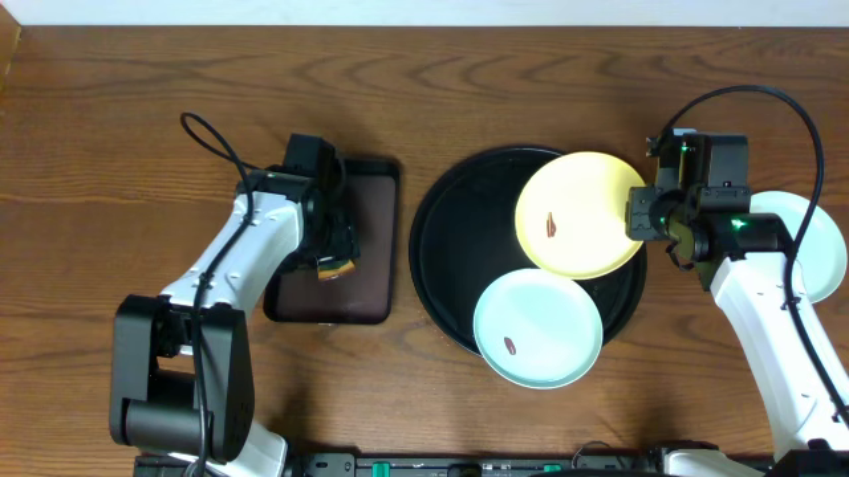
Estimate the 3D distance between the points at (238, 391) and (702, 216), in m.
0.442
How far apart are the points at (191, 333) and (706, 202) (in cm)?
49.0
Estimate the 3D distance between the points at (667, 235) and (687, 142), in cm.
11.5
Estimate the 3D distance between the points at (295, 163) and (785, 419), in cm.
53.5
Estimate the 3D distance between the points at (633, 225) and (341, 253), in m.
0.369
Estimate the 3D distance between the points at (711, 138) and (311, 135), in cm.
43.0
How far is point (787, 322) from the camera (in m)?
0.481
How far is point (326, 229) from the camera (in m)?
0.758
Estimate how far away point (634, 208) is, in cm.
72.4
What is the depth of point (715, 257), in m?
0.545
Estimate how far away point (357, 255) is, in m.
0.819
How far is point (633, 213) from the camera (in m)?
0.725
